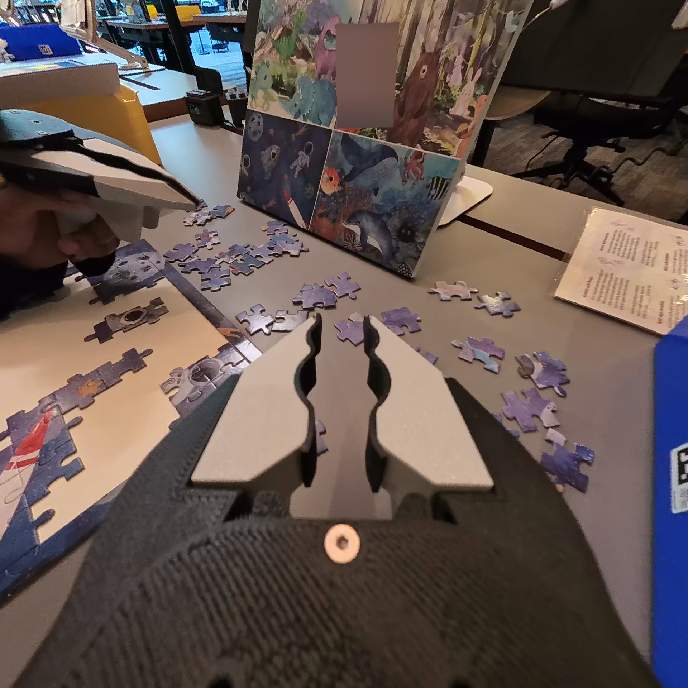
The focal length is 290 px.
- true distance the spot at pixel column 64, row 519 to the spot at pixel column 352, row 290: 27.0 cm
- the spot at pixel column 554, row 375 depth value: 22.8 cm
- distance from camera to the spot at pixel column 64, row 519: 17.5 cm
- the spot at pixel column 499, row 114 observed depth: 26.0 cm
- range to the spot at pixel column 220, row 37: 243.6 cm
